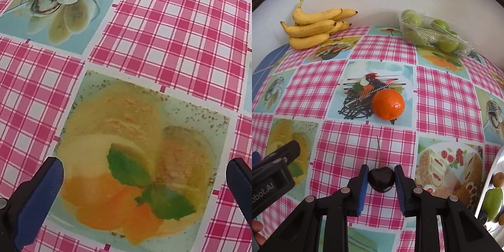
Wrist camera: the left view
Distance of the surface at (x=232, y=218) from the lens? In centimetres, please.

13.1 centimetres.

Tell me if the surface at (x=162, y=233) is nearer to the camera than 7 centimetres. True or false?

False.

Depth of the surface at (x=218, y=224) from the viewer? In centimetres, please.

13.1 centimetres.

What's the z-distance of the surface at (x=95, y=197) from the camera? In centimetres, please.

13.8 centimetres.

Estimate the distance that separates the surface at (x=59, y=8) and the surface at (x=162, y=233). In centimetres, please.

20.7 centimetres.

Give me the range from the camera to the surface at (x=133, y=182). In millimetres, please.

140 millimetres.

